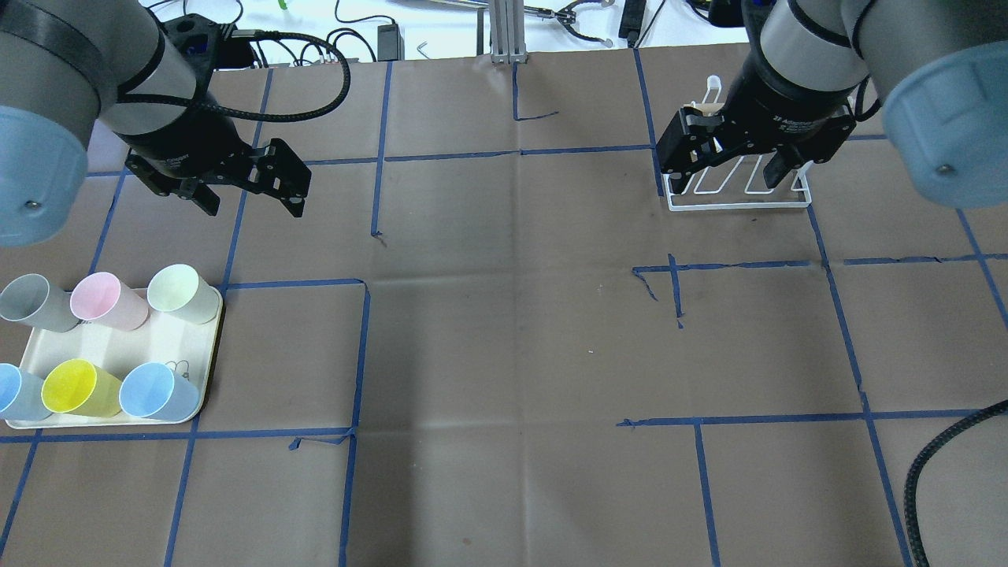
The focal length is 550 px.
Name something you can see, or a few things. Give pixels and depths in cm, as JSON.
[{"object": "pink cup", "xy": [100, 297], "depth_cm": 86.1}, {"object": "black power adapter", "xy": [391, 45], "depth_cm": 119.4}, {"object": "grey cup", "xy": [27, 298], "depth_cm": 86.3}, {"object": "aluminium frame post", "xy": [506, 17], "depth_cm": 97.5}]
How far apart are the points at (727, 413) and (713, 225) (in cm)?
30.7
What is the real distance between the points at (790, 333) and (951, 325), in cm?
23.4
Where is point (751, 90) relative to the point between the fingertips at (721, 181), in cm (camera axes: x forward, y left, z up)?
-14.5, 3.5, 3.8
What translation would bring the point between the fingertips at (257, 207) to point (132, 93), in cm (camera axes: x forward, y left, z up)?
-20.7, -1.1, 4.8
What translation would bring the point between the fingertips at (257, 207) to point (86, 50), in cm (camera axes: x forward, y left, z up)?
-27.0, -2.8, 5.0
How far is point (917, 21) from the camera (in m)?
0.242
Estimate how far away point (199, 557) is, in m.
0.738
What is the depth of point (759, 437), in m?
0.765
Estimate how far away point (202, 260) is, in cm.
92.8
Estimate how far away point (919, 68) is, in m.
0.239
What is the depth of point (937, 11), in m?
0.236
